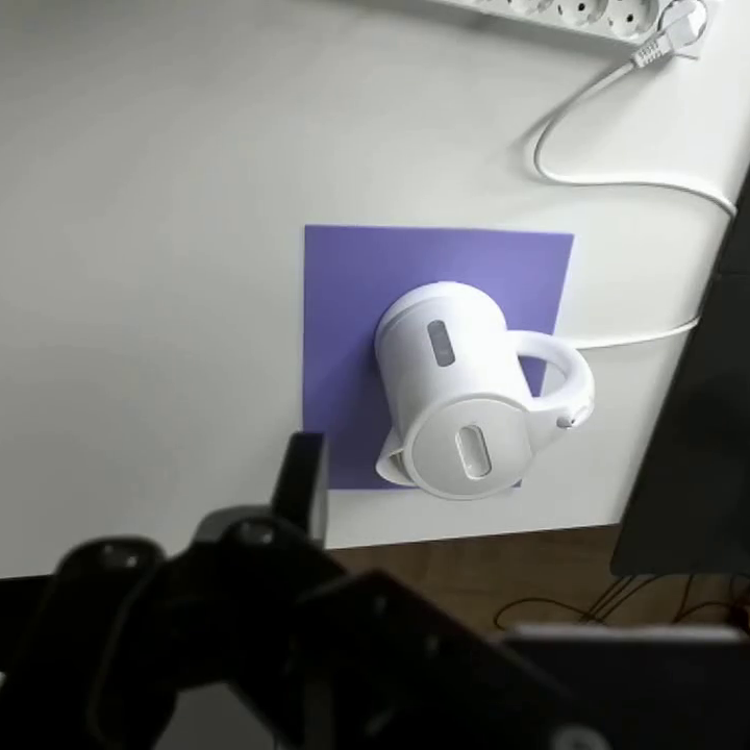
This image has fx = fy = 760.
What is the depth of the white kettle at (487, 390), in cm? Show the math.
Actual size ≈ 19.2 cm
Edges: (387, 391), (593, 389)
Size in the image = √((593 − 387)² + (391 − 389)²) = 206 px
Distance = focal length × actual size ÷ size in the image = 760 × 19.2 ÷ 206 = 70.8 cm
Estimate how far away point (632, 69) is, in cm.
64.6
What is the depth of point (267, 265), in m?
0.724
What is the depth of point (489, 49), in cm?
63.5
